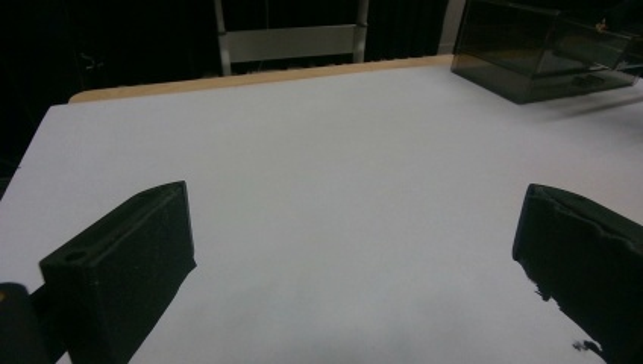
Estimate how far from the lens point (296, 21) is.
A: 1724 mm B: 3769 mm
A
Estimate how far from the lens point (384, 163) is.
A: 164 mm B: 296 mm
B
Estimate how far from the lens point (291, 207) is.
A: 153 mm B: 245 mm
B
Estimate how far from the lens point (214, 178) is.
A: 135 mm B: 271 mm
B
Estimate how far from the lens point (624, 81) is.
A: 1010 mm B: 467 mm
B
